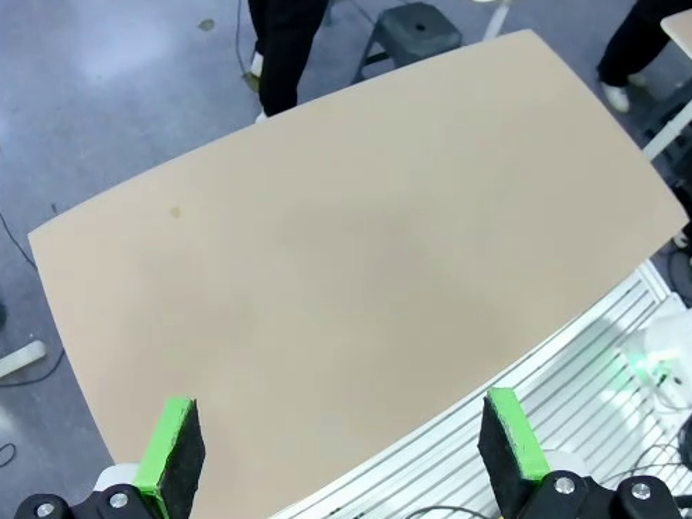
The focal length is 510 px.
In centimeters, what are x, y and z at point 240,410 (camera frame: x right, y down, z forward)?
(-15.3, 22.0, 70.5)

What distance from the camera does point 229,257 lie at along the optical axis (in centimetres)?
79.7

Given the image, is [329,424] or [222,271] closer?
[329,424]

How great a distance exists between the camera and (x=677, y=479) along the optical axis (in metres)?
0.850

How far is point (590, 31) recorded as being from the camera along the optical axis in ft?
8.286

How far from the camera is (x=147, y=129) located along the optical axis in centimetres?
193.1

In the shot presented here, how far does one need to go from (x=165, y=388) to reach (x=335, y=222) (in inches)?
15.05

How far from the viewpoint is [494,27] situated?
1486 millimetres

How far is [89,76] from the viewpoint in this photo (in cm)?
202.4

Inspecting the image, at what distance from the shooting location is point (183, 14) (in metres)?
2.225

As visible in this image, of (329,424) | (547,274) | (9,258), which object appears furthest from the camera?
(9,258)

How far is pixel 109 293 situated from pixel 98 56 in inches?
72.91

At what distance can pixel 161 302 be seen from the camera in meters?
0.755

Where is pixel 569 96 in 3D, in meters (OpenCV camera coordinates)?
(0.509, -0.371, 1.037)

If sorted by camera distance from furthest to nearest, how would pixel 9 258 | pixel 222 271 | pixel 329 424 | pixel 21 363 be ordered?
pixel 9 258, pixel 21 363, pixel 222 271, pixel 329 424

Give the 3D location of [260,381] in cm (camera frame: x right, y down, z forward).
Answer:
(-12.6, 18.0, 72.5)

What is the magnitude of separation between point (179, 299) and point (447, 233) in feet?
1.498

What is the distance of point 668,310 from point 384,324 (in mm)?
715

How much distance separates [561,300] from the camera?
83.1cm

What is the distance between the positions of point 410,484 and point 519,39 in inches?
39.76

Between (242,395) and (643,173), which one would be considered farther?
(643,173)

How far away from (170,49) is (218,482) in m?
2.049
